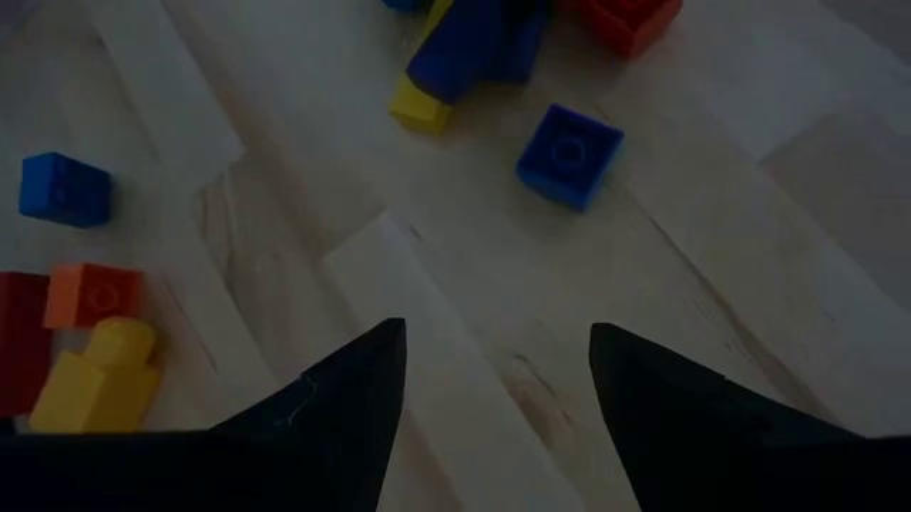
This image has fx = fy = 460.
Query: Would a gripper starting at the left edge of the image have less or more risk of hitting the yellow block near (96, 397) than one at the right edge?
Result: more
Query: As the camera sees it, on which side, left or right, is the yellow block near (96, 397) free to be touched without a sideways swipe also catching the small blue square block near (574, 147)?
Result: left
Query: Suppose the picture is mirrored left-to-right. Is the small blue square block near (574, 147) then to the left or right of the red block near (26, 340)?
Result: left
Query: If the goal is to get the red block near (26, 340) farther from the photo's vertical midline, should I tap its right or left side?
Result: right
